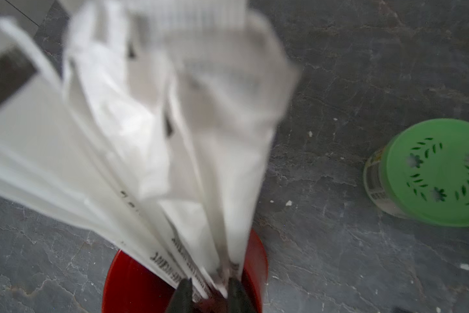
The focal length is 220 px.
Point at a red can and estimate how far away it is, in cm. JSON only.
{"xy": [127, 307], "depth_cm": 14.4}
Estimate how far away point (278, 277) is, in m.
0.205
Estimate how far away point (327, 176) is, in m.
0.207
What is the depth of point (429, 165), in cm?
14.7
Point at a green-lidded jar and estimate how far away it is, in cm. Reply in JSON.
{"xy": [440, 176], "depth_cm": 14.5}
